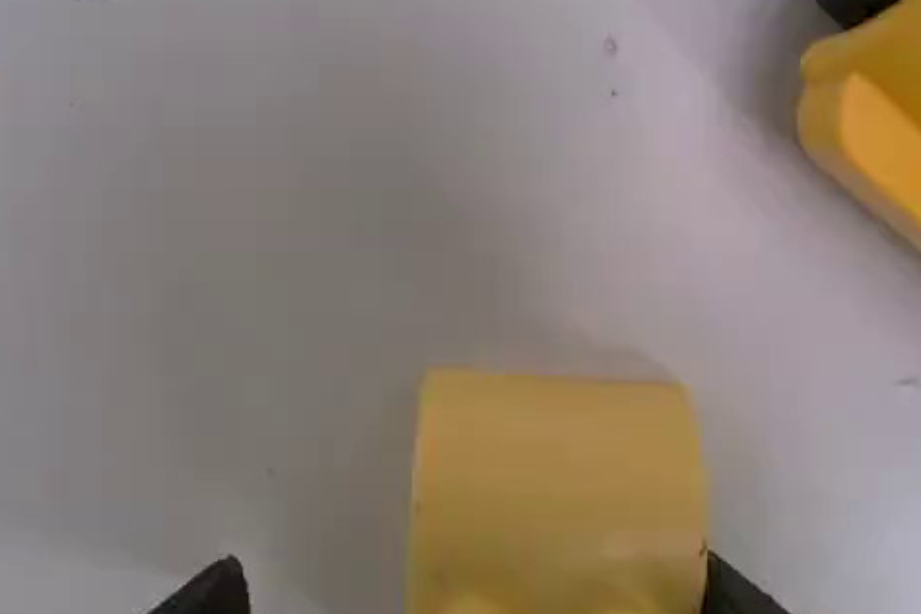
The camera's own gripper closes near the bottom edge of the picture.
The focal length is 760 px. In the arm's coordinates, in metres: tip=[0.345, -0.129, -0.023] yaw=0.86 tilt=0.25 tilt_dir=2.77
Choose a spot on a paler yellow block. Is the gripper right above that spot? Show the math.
Paler yellow block: at (556, 545)
Where the gripper would land: (463, 595)
Offset right in the picture ≈ 0.010 m
Offset up in the picture ≈ 0.017 m
Picture right, in the arm's axes = (cos(yaw), sin(yaw)) = (cos(0.86), sin(0.86)) = (0.652, 0.758)
Picture up, in the arm's axes = (-sin(yaw), cos(yaw)) = (-0.758, 0.652)
Move = offset right · picture right + offset up · picture up = 0.010 · (0.652, 0.758) + 0.017 · (-0.758, 0.652) = (-0.006, 0.019) m
Target = tip + move = (0.345, -0.129) + (-0.006, 0.019) = (0.339, -0.110) m
Distance to move = √((-0.006)² + 0.019²) = 0.01992 m
Lined up (within 0.02 m)? 0.01992 < 0.02, so yes
